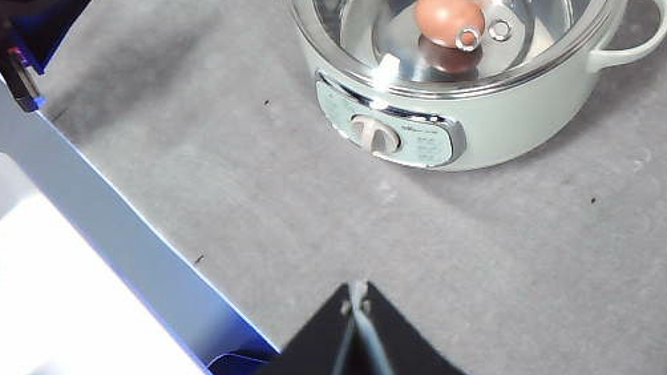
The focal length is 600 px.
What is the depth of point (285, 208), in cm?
52.0
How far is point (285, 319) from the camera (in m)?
0.483
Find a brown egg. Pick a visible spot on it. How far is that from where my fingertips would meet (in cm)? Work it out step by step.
Where the fingertips would meet: pixel (356, 298), depth ≈ 13.4 cm
Brown egg: pixel (448, 15), depth ≈ 46.0 cm
Ahead = object depth - fingertip depth = 46.0 - 13.4 = 32.6 cm
Right of the fingertips ≈ 7.0 cm
Down from the fingertips ≈ -15.5 cm
Total distance = √(ahead² + right² + down²) = √(32.6² + 7.0² + (-15.5)²) = 36.8 cm
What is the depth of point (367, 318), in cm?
11.0
